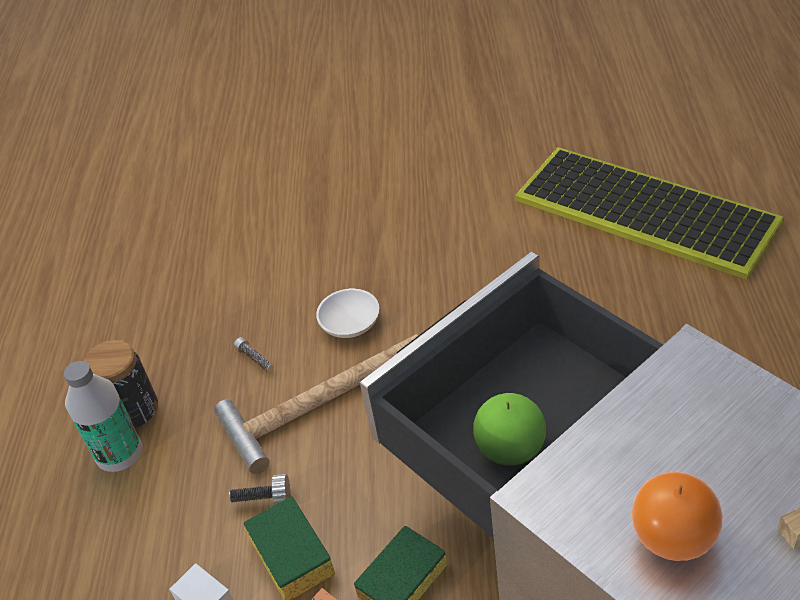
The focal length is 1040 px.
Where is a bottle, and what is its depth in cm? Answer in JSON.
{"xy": [101, 418], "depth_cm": 121.9}
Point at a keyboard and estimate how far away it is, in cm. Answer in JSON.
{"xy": [652, 211], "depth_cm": 148.2}
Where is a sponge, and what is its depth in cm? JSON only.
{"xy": [402, 569], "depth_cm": 111.5}
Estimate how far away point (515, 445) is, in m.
1.036
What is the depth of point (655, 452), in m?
0.946
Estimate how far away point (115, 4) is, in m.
2.131
